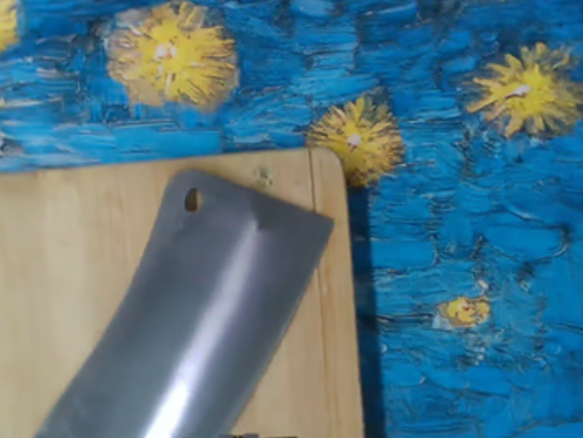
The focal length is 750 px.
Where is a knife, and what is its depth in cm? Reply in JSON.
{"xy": [161, 387], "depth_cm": 38.6}
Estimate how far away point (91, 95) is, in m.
0.393
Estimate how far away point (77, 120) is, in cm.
39.5
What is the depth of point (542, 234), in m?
0.402
